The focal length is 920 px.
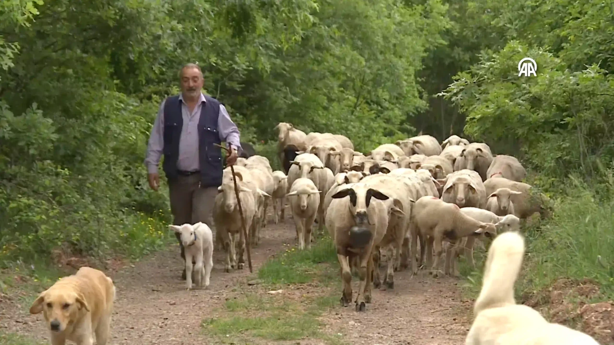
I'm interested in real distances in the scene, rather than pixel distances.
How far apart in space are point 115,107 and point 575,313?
754 cm

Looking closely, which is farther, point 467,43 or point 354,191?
point 467,43

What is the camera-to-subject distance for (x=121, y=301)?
10.6m

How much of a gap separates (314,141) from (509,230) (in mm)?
10336

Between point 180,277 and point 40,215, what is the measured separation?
6.67ft

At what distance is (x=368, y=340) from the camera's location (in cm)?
855

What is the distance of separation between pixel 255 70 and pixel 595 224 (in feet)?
53.6

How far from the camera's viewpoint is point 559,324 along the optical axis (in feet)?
24.5

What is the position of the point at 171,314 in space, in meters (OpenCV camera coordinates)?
(-1.44, 1.51, 9.71)

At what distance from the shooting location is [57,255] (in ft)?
39.4

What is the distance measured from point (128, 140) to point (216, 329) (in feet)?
19.9

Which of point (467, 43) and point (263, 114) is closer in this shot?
point (263, 114)

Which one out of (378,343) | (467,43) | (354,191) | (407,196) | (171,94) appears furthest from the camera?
(467,43)

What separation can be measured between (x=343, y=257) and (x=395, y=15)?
66.6 ft

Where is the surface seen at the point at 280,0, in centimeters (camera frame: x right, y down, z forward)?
(-37, -239, 1273)

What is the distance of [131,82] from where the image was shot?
13.5 meters

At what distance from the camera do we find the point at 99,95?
489 inches

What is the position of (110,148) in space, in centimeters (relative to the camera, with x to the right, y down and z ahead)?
(-288, -35, 1341)

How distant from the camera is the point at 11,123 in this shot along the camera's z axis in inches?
419

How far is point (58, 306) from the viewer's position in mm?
6730

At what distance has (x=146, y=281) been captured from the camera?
467 inches

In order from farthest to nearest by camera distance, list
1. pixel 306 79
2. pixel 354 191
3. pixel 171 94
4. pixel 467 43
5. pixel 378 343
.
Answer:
pixel 467 43, pixel 306 79, pixel 171 94, pixel 354 191, pixel 378 343

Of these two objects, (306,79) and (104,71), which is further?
(306,79)
